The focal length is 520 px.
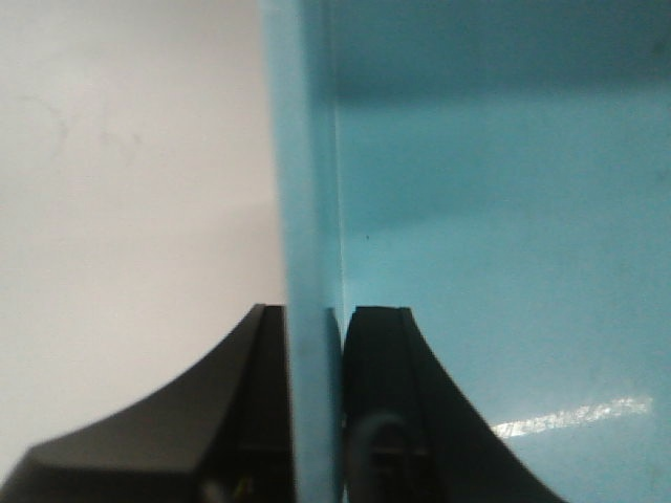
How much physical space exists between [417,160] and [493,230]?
0.120ft

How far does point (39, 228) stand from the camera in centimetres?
25.4

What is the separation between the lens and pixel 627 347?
18.6 centimetres

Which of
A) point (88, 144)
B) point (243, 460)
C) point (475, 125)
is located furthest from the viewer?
point (88, 144)

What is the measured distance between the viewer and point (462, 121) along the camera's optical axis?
184 mm

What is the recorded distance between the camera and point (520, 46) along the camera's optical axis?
18.0 cm

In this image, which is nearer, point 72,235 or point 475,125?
point 475,125

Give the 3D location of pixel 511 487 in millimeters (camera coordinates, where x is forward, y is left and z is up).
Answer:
(61, -22, -30)

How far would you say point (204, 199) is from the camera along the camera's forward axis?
262mm

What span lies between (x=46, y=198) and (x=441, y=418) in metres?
0.239

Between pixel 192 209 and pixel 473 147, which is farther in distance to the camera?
pixel 192 209

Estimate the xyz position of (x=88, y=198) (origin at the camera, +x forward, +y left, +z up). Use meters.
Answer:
(0.254, 0.114, 0.014)

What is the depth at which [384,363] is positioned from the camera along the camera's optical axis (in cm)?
8.8

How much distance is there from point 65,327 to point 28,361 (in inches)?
1.06

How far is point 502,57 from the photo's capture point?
181 millimetres

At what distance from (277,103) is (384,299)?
0.102 metres

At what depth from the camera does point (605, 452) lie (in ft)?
0.609

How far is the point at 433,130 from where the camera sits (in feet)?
0.610

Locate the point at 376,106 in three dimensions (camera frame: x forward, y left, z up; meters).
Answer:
(0.185, -0.019, 0.043)

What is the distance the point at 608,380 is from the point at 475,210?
77 mm

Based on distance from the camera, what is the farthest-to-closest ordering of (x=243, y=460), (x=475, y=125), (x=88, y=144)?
(x=88, y=144) > (x=475, y=125) > (x=243, y=460)

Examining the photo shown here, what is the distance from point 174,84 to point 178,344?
127 mm
